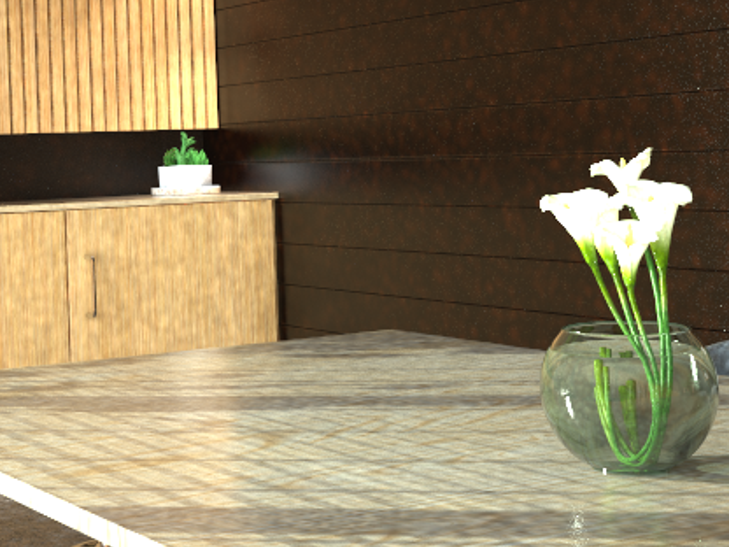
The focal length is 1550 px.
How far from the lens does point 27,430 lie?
10.6 ft

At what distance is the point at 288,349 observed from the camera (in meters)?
4.47

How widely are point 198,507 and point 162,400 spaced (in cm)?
110

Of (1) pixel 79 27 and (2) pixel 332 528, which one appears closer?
(2) pixel 332 528

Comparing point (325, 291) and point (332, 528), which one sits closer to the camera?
point (332, 528)

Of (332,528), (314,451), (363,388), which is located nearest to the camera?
(332,528)

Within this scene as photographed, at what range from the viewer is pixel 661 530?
7.72 feet

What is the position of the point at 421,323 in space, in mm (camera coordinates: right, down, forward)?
(260, 229, 7441)

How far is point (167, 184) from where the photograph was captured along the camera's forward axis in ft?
28.0

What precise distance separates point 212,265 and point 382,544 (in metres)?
6.01

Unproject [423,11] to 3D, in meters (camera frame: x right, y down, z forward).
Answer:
(0.27, -1.22, 7.24)

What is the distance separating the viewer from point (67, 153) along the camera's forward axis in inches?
337

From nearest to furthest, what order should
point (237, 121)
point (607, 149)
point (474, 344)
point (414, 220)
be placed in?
point (474, 344), point (607, 149), point (414, 220), point (237, 121)

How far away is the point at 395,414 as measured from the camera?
3360 millimetres

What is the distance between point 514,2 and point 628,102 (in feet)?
2.60

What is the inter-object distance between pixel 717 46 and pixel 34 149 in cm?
407

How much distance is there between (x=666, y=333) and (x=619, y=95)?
3705 mm

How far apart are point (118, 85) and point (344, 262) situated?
1.70 m

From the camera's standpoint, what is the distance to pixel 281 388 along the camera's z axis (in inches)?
148

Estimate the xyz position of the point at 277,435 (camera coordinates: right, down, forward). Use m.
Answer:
(-0.17, 0.32, 3.13)

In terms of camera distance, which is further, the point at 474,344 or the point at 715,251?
the point at 715,251

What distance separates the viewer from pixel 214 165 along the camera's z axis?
8.96 metres

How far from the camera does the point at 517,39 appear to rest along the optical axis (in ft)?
22.0
